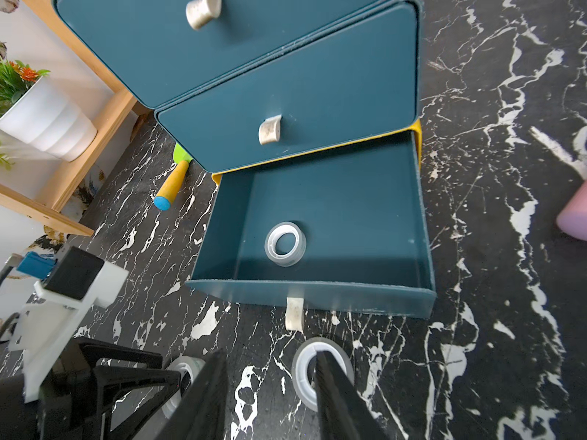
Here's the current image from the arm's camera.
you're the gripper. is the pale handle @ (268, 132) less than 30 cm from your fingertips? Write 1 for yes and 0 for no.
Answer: 1
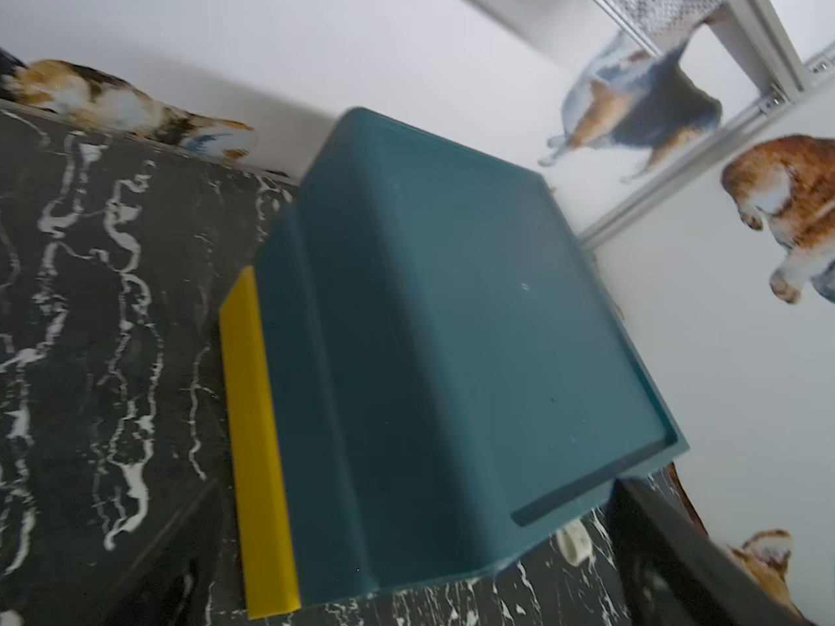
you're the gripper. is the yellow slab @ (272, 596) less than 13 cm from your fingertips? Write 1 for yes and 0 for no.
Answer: 0
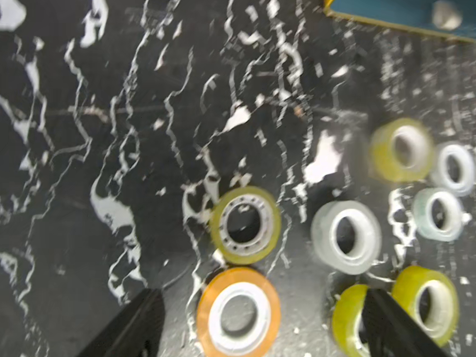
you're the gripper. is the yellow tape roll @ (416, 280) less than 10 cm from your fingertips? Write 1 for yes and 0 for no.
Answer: 0
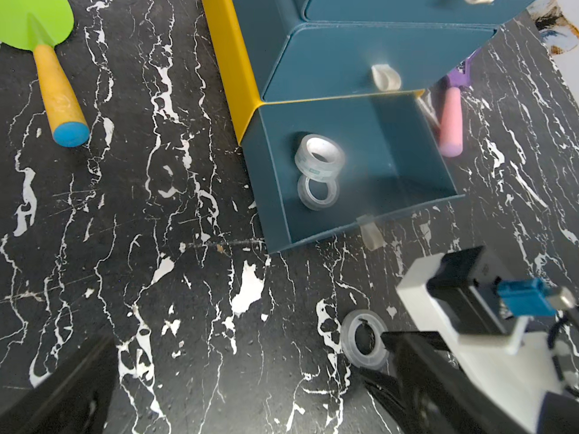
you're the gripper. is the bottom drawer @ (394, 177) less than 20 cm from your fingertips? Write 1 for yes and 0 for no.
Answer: 0
